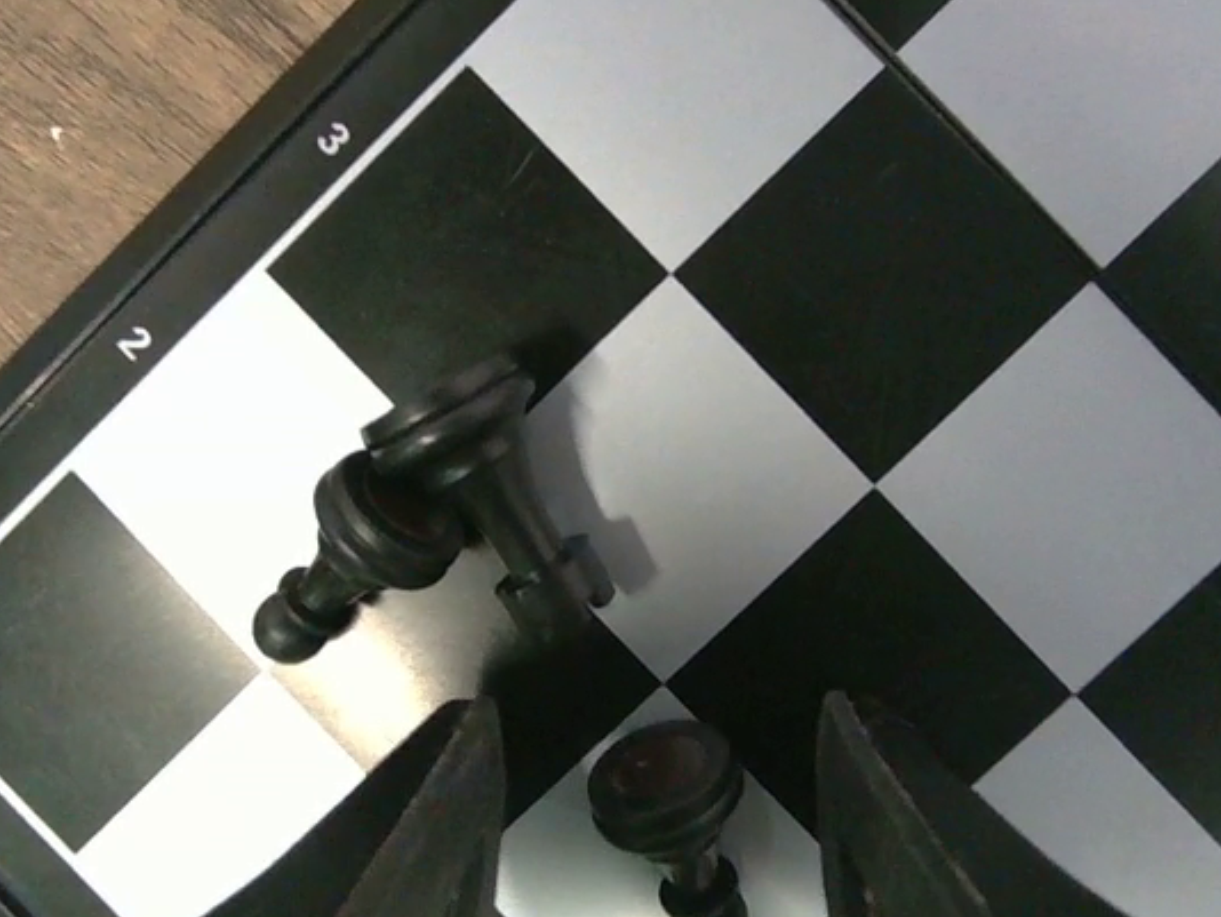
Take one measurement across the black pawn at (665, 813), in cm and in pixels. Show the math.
True size ≈ 2.1 cm
Edges: (663, 723), (669, 915)
Size in pixels = sqrt((669 - 663)^2 + (915 - 723)^2) = 192 px
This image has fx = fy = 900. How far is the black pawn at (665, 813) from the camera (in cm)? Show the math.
Distance = focal length * true size / size in pixels = 900 * 2.1 / 192 = 9.8 cm
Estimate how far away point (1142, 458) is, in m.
0.095
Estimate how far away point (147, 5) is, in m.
0.113
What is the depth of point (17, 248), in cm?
11.5
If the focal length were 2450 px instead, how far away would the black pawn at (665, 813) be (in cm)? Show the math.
Distance = focal length * true size / size in pixels = 2450 * 2.1 / 192 = 26.8 cm
